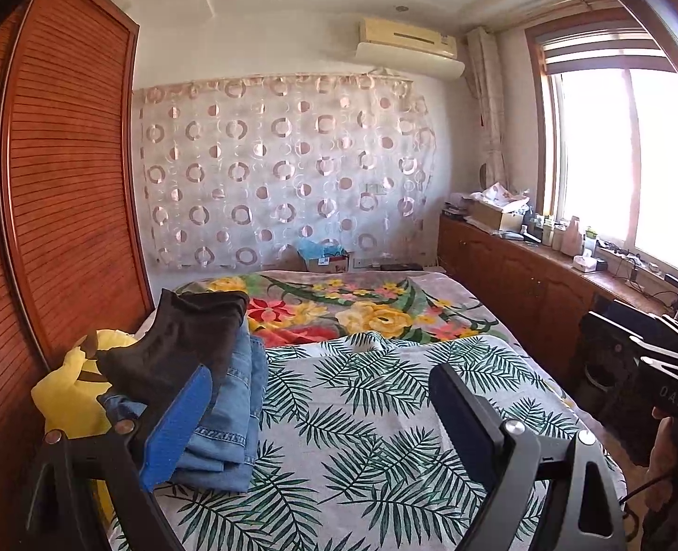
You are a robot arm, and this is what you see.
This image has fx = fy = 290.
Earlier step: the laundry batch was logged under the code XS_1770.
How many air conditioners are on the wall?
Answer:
There is one air conditioner on the wall.
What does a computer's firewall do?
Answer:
Filters network traffic
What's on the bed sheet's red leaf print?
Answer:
The leaves are green; folded clothes are on it.
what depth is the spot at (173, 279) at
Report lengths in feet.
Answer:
6.5
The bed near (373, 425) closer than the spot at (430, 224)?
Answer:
Yes
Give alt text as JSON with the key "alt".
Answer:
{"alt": "A bedroom with a patterned bed, a pile of clothes and a bright window, seen between two dark gripper arms"}
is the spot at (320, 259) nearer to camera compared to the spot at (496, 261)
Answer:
No
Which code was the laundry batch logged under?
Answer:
The laundry batch was logged under XS_1770.
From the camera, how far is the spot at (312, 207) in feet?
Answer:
6.7
